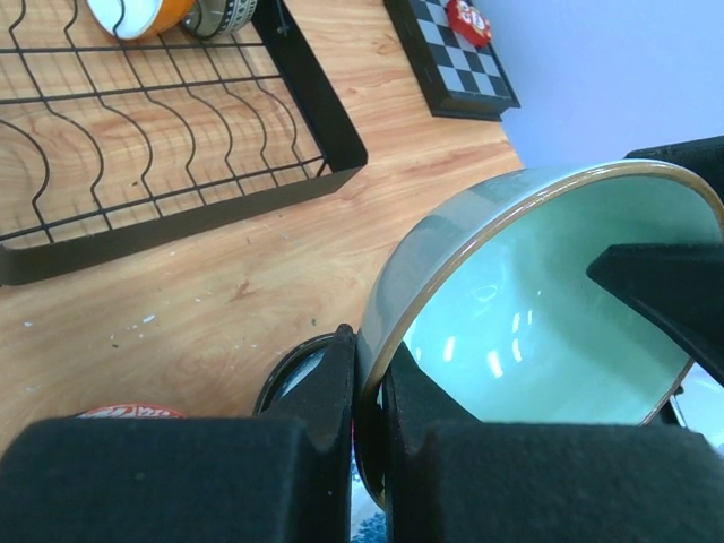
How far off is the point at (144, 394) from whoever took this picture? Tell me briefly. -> Roughly 0.325 m.
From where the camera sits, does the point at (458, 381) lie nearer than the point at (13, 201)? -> Yes
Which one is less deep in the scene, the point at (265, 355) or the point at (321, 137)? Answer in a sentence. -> It looks like the point at (265, 355) is nearer.
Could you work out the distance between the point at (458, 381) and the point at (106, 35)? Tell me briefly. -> About 0.402 m apart.
